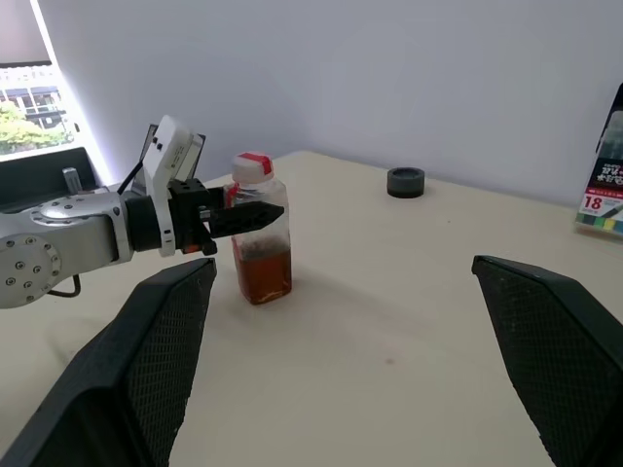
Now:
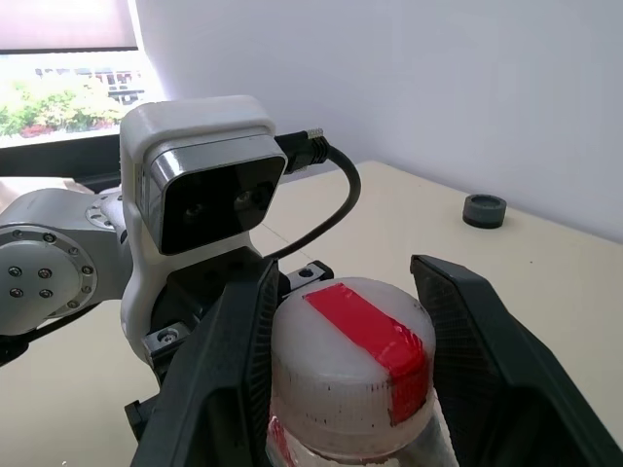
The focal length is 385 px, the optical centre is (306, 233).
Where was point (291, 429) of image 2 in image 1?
moved
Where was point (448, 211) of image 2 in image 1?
[372, 187]
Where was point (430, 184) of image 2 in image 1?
[356, 166]
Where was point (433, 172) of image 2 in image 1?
[358, 155]
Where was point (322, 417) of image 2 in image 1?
moved
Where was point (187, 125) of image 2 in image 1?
moved
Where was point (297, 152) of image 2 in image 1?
moved
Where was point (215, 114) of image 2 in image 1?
moved
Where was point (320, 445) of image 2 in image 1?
moved
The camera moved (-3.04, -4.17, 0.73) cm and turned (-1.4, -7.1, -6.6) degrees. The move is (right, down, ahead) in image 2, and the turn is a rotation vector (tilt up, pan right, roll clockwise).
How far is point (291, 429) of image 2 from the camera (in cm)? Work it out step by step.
Same point in image 1: it moved, so can't triangulate
Depth ~ 8.6 cm
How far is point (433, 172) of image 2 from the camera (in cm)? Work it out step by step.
Same point in image 1: (358, 155)
Lens distortion: small
Corrected for the turn = (358, 155) rotated by (1.4, 7.1, 6.6) degrees = (418, 152)
Parallax in y = 152 - 172 = -20 px
Pixels from centre = 152 - 233 = -81 px
Depth = (focal length * move down - pixels from centre * move ahead) / parallax = (385 * (-4.17) - (-81) * 0.73) / (-20) = (-1605.45 - (-59.13)) / (-20) = -1546.32 / (-20) = 77.3 cm
